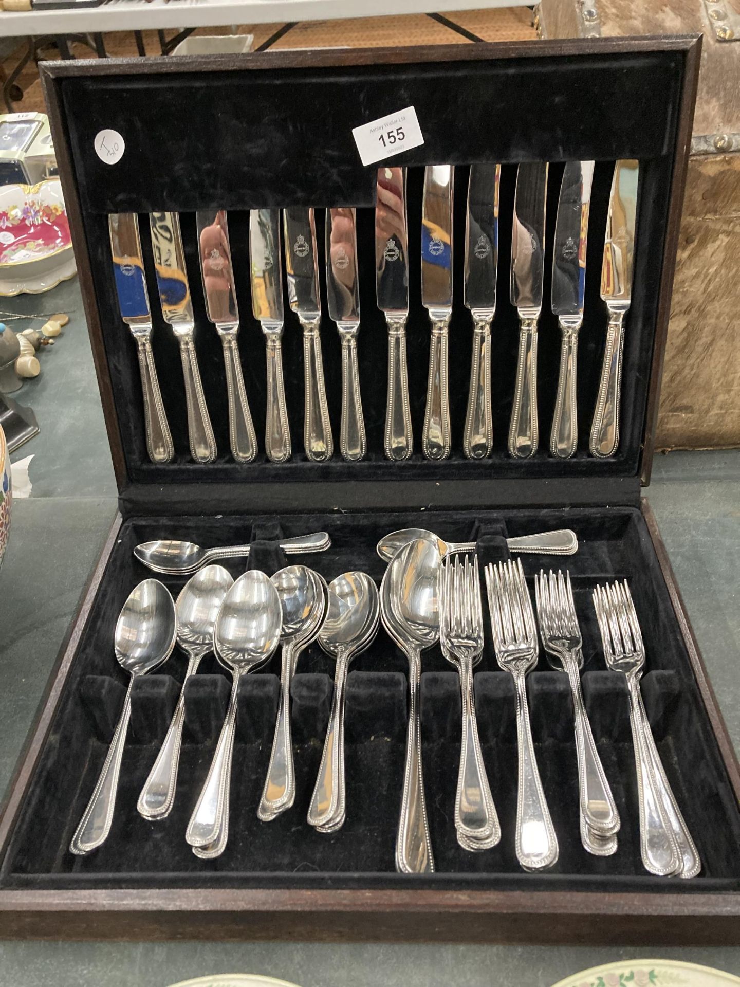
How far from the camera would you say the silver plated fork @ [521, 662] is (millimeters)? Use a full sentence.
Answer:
Seen from the camera, the silver plated fork @ [521, 662] lies at a depth of 701mm.
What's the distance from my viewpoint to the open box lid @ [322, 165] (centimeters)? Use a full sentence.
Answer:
In camera coordinates, the open box lid @ [322, 165] has a depth of 70.4cm.
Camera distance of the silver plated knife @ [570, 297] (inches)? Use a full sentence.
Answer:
The camera sees the silver plated knife @ [570, 297] at a depth of 29.6in.
